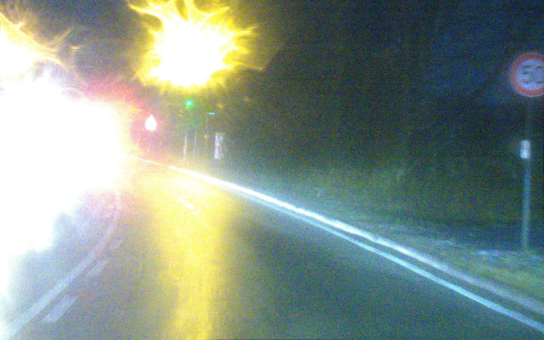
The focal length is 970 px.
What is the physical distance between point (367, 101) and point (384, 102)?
206 centimetres

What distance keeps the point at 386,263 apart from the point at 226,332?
17.1ft

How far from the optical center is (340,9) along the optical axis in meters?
25.4

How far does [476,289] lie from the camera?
10.6 m

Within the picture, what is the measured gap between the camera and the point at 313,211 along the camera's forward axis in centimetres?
2158

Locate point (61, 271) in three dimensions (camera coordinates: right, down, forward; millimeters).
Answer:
(-2530, 1264, 11756)

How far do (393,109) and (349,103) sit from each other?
122 centimetres

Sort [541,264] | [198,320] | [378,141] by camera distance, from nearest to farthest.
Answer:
[198,320], [541,264], [378,141]

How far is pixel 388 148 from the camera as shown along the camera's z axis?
26073 mm

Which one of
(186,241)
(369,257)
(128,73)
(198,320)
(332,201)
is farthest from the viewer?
(128,73)

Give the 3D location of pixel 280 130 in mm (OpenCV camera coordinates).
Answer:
(369, -1303, 35257)

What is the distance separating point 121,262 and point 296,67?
19860 mm

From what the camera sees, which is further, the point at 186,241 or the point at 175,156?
the point at 175,156

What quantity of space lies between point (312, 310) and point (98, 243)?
22.3 ft

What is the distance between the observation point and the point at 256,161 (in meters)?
35.7

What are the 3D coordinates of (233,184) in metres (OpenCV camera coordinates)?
(-1.26, 0.63, 33.66)

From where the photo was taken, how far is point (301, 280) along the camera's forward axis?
1133 cm

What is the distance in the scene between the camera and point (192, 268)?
40.0 feet

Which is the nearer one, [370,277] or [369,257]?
[370,277]

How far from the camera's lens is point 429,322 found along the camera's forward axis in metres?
8.57

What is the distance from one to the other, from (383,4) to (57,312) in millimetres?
15073

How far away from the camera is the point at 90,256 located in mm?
13490

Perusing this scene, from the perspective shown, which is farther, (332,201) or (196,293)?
(332,201)
